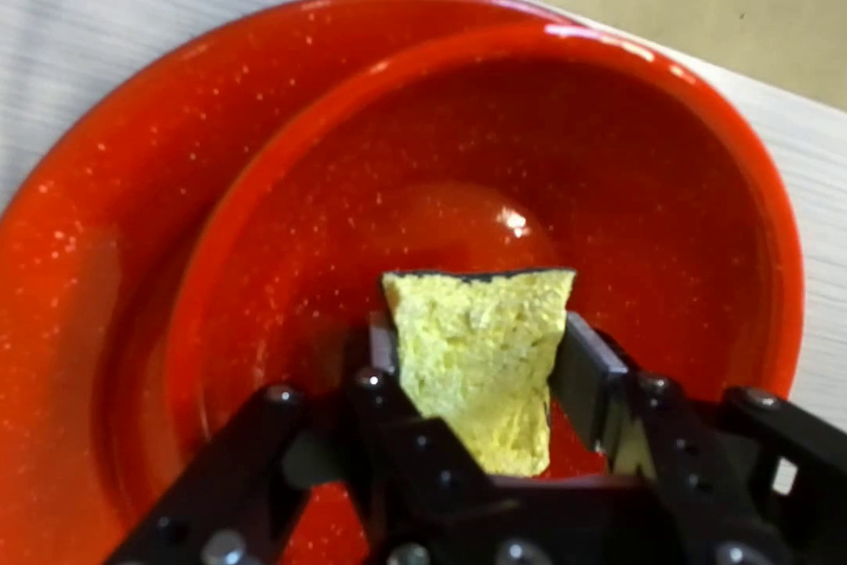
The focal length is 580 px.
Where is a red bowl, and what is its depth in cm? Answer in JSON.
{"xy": [525, 146], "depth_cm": 17.0}
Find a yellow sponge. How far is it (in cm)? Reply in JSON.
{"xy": [479, 324], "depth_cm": 15.2}
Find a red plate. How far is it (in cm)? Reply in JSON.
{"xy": [65, 457], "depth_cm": 17.1}
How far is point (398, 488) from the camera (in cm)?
9.2
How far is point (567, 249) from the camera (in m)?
0.193
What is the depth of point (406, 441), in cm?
9.9
